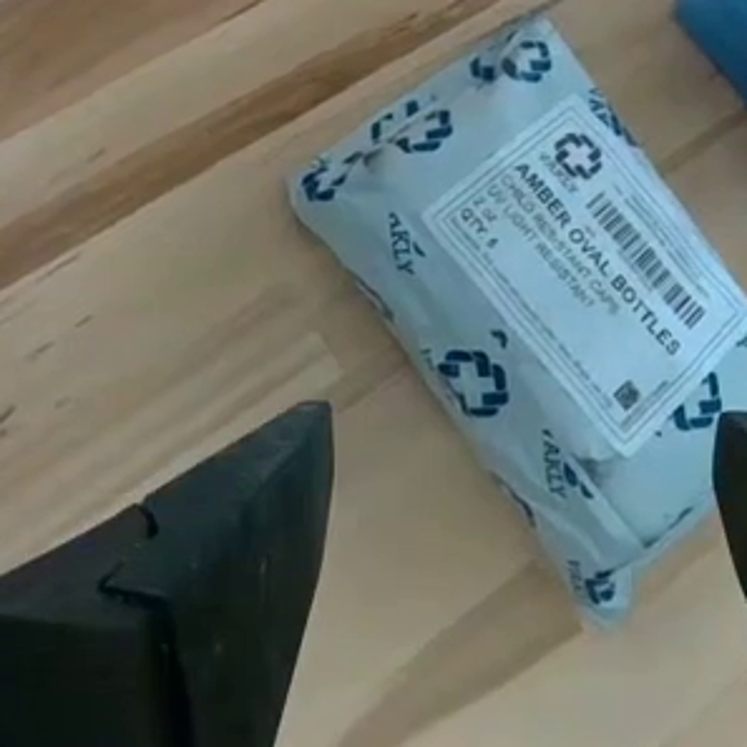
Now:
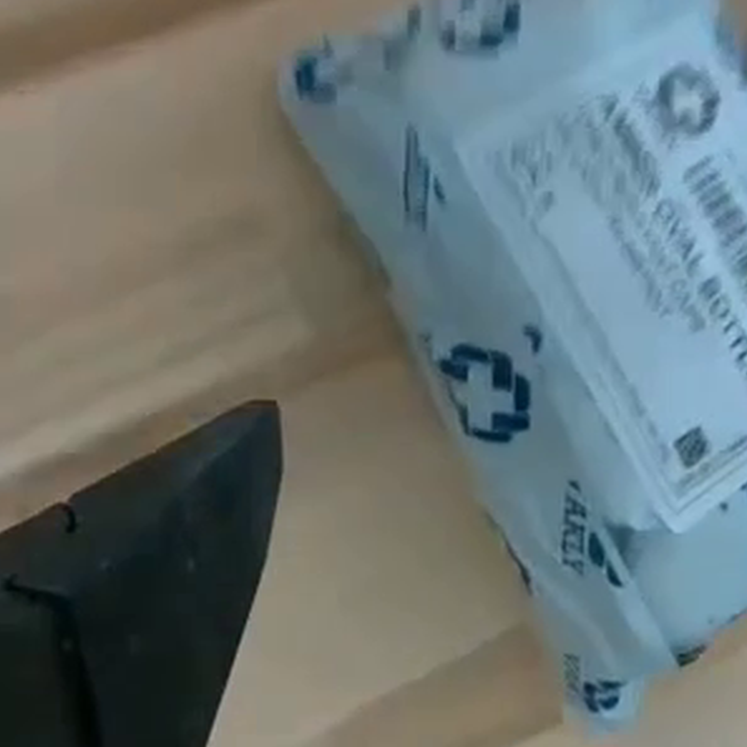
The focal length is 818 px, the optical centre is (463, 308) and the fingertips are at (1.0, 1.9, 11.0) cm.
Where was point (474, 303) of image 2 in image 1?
[455, 321]
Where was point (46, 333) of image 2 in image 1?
[151, 401]
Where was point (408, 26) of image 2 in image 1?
[373, 137]
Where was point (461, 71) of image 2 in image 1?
[417, 163]
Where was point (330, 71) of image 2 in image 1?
[327, 178]
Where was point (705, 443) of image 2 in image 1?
[636, 391]
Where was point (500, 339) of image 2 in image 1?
[478, 342]
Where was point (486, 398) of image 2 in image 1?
[475, 385]
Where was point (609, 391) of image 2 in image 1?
[560, 365]
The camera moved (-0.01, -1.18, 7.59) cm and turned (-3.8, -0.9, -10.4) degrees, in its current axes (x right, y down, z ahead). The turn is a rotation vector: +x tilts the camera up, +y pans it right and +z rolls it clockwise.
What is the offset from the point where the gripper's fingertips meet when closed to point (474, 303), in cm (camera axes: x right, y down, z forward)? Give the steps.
Match in image 1: (455, 321)
Lens distortion: small
Without the rotation = (455, 321) rotated by (3.8, 0.9, 10.4) degrees = (470, 267)
Parallax in y = 267 - 303 = -36 px
Pixels from centre = 267 - 308 = -41 px
Depth = (focal length * move down - pixels from centre * move ahead) / parallax = (818 * (-1.18) - (-41) * 7.59) / (-36) = (-965.24 - (-311.19)) / (-36) = -654.05 / (-36) = 18.2 cm
Right of the camera = (x - centre x) * depth / focal length = (474 - 463) * 18.2 / 818 = 0.2 cm
Down from the camera = (y - centre y) * depth / focal length = (303 - 308) * 18.2 / 818 = -0.1 cm
From the fingertips = (right, down, depth) - fingertips = (0.2, -0.1, 18.2) - (1.0, 1.9, 11.0) = (-0.8, -2.0, 7.2) cm
Would the fingertips close on that exact spot? no
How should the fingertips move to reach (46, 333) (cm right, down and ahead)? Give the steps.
Match in image 1: (151, 401)
Lens distortion: small
Without the rotation = (151, 401) rotated by (3.8, 0.9, 10.4) degrees = (160, 290)
Parallax in x = 160 - 46 = 114 px
Pixels from centre = 160 - 463 = -303 px
Depth = (focal length * move right - pixels from centre * move ahead) / parallax = (818 * (-0.01) - (-303) * 7.59) / 114 = (-8.18 - (-2299.77)) / 114 = 2291.59 / 114 = 20.1 cm
Right of the camera = (x - centre x) * depth / focal length = (46 - 463) * 20.1 / 818 = -10.2 cm
Down from the camera = (y - centre y) * depth / focal length = (333 - 308) * 20.1 / 818 = 0.6 cm
From the fingertips = (right, down, depth) - fingertips = (-10.2, 0.6, 20.1) - (1.0, 1.9, 11.0) = (-11.2, -1.3, 9.1) cm
Would the fingertips close on that exact spot? no
